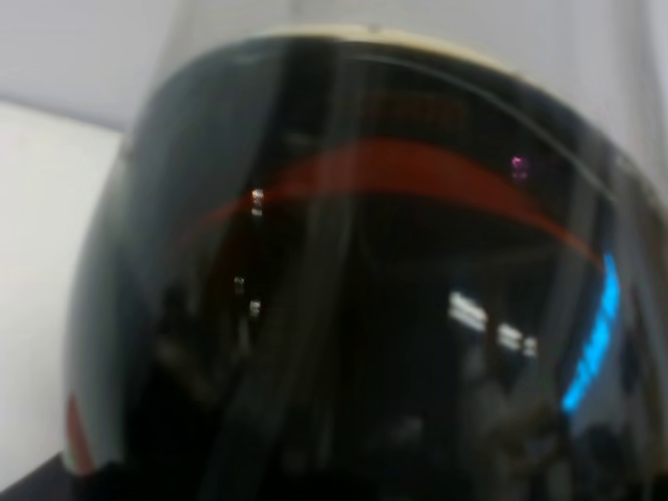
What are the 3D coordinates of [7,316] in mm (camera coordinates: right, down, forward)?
(-205, 41, 400)

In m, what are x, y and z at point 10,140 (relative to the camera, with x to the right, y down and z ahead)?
(-0.255, -0.087, 0.503)

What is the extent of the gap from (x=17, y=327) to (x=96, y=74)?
0.638ft

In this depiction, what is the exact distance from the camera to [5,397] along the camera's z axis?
365 millimetres

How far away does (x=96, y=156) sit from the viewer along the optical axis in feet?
1.663

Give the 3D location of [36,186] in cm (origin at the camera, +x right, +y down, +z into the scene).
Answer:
(-22.3, -4.8, 47.7)

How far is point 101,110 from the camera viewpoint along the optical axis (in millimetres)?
498

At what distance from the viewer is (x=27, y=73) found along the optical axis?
487 millimetres

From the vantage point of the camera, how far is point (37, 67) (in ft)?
1.579

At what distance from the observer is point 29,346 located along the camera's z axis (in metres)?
0.389

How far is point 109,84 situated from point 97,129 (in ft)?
0.166

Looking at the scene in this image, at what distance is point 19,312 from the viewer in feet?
1.322

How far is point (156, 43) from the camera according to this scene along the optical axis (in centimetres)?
44.8

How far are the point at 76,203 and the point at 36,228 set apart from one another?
0.035 m

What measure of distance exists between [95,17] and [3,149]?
0.442ft

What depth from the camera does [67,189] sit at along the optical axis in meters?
0.479
